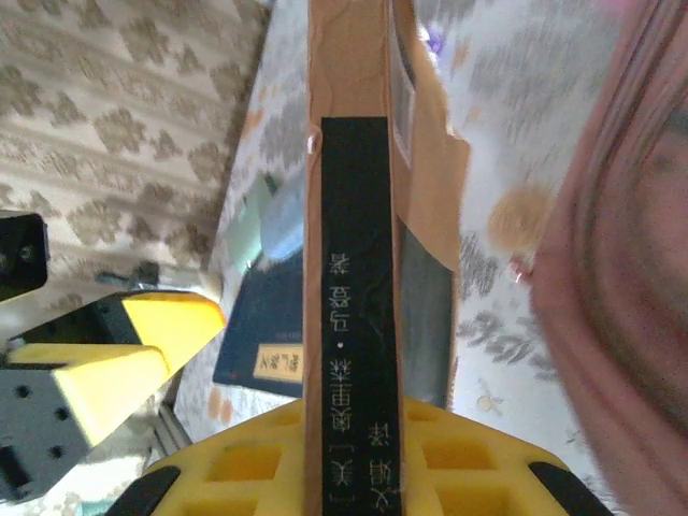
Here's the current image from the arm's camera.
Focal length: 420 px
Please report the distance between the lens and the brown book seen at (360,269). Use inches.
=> 2.4 inches
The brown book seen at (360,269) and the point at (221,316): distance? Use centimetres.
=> 20.6 centimetres
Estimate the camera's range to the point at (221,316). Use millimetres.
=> 250 millimetres
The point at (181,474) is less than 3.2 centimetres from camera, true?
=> nope
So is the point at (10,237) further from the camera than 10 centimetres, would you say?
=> yep
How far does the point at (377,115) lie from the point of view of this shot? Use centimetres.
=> 6.7 centimetres
